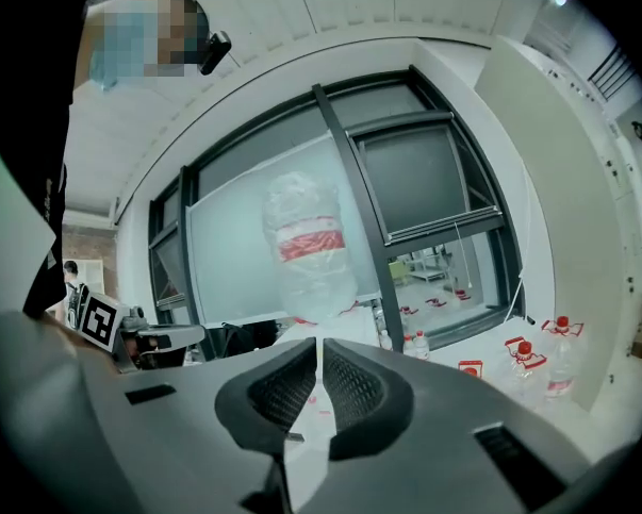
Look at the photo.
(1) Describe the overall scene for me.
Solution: A wrist or hand-held camera looks past a pair of dark textured gripper jaws into a white-walled indoor space. Behind them is a dark-framed window, with a large clear plastic-looking container with a red band in front of it. More clear bottles with red caps and handles stand to the right, and a person with a blurred face is at the top left.
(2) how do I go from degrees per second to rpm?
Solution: Divide degrees per second by 6 to get rpm.
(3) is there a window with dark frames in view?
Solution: Yes, there is.
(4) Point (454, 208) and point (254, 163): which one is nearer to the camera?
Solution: point (454, 208)
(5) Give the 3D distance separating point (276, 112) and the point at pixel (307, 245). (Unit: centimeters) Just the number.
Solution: 157.6
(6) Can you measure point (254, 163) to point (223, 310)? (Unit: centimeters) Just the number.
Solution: 133.8
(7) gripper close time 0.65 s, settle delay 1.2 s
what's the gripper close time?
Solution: 0.65 s
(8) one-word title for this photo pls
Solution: Workspace
